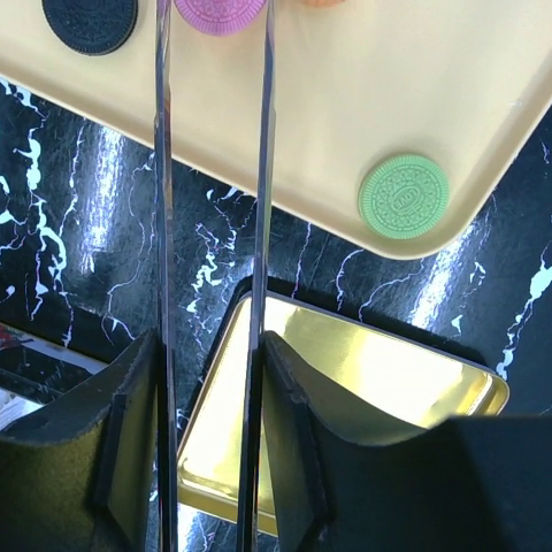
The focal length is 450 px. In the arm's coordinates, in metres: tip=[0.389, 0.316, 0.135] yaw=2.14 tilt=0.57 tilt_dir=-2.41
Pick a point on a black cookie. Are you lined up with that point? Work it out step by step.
Black cookie: at (93, 28)
Spot straight below the gripper: (234, 250)
Error right in the image ≈ -0.069 m
Error up in the image ≈ 0.117 m
Image right, in the arm's axes = (cos(yaw), sin(yaw)) = (cos(2.14), sin(2.14)) = (-0.539, 0.842)
Image up, in the arm's axes = (-sin(yaw), cos(yaw)) = (-0.842, -0.539)
Move = error right × image right + error up × image up = -0.069 × (-0.539, 0.842) + 0.117 × (-0.842, -0.539) = (-0.061, -0.121) m
Goal = tip + move = (0.389, 0.316) + (-0.061, -0.121) = (0.328, 0.195) m
Length of the move = √((-0.061)² + (-0.121)²) = 0.136 m
Lined up (within 0.02 m)? 0.136 ≥ 0.02, so no
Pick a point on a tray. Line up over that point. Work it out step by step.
Tray: at (452, 81)
Spot straight below the gripper: (234, 250)
Error right in the image ≈ 0.108 m
Error up in the image ≈ 0.090 m
Image right, in the arm's axes = (cos(yaw), sin(yaw)) = (cos(2.14), sin(2.14)) = (-0.539, 0.842)
Image up, in the arm's axes = (-sin(yaw), cos(yaw)) = (-0.842, -0.539)
Move = error right × image right + error up × image up = 0.108 × (-0.539, 0.842) + 0.090 × (-0.842, -0.539) = (-0.134, 0.042) m
Goal = tip + move = (0.389, 0.316) + (-0.134, 0.042) = (0.255, 0.358) m
Length of the move = √((-0.134)² + 0.042²) = 0.140 m
Lined up already (within 0.02 m)? 0.140 ≥ 0.02, so no
